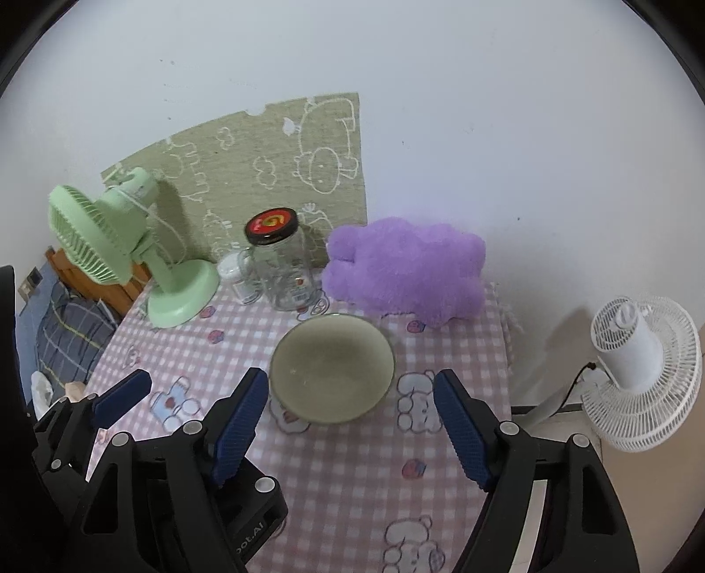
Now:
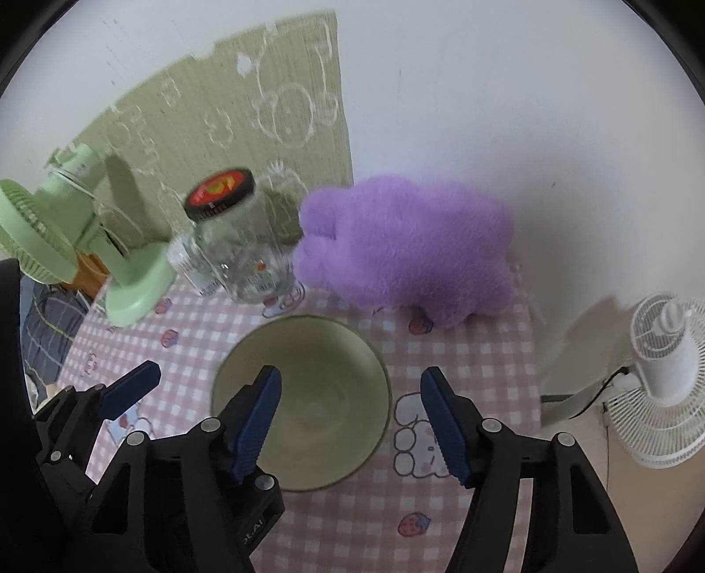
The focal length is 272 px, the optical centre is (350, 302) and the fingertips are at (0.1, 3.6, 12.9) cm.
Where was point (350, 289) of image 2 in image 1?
[366, 300]
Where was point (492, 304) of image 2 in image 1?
[469, 311]
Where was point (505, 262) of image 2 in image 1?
[479, 279]
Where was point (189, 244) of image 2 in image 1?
[240, 262]
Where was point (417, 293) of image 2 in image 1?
[413, 302]
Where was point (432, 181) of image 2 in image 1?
[425, 223]
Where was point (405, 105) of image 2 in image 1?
[406, 166]
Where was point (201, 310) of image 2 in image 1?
[243, 315]
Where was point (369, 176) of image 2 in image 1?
[380, 219]
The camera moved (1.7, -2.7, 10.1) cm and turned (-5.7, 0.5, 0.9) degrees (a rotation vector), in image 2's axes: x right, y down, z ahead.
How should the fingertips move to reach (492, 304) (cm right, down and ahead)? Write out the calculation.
In image 1: (469, 311)
Lens distortion: too large to triangulate
Depth by eye ≈ 23.7 cm
Right of the camera ≈ 13.8 cm
Down from the camera ≈ 0.2 cm
Offset = (right, down, depth) - fingertips = (13.8, 0.2, 23.7) - (0.1, 3.6, 12.9) = (13.7, -3.4, 10.8) cm
Would the fingertips close on that exact spot? no
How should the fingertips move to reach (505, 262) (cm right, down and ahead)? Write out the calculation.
In image 1: (479, 279)
Lens distortion: too large to triangulate
Depth by eye ≈ 23.2 cm
Right of the camera ≈ 15.1 cm
Down from the camera ≈ -3.9 cm
Offset = (right, down, depth) - fingertips = (15.1, -3.9, 23.2) - (0.1, 3.6, 12.9) = (15.0, -7.5, 10.3) cm
Would the fingertips close on that exact spot? no
